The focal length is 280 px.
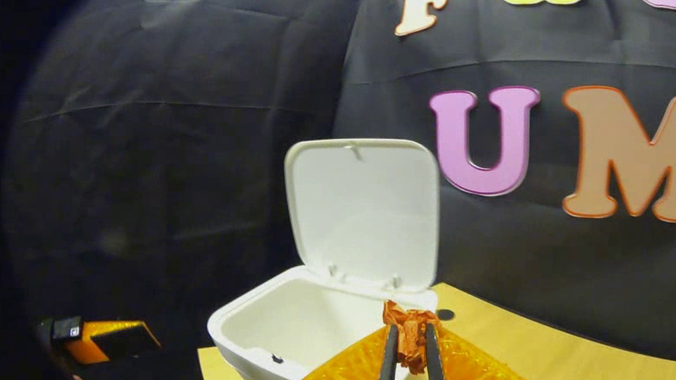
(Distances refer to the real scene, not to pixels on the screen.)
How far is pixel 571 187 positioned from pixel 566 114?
19.1 cm

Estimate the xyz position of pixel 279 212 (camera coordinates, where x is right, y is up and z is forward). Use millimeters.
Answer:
(-239, -95, 1139)

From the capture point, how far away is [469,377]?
7.4 cm

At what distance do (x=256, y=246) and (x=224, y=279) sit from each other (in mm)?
266

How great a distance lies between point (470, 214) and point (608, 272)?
16.05 inches

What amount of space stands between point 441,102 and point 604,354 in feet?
2.807

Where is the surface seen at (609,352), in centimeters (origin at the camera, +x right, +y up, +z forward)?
(55.6, -38.8, 28.7)

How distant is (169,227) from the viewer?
42.08 inches

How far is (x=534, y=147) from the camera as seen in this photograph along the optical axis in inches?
20.93

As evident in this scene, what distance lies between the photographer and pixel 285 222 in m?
1.147

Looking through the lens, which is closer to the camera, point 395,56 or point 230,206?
point 395,56

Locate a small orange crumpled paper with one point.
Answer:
[409, 331]

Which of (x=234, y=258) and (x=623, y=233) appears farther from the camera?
(x=234, y=258)

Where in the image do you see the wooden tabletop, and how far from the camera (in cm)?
(597, 370), 25.8 cm

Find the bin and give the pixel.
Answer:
(250, 331)

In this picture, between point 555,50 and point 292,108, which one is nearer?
point 555,50

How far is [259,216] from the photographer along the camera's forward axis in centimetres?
111.3

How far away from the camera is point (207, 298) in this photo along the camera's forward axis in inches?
46.87

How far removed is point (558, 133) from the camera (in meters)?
0.477

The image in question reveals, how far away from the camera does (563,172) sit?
18.73 inches
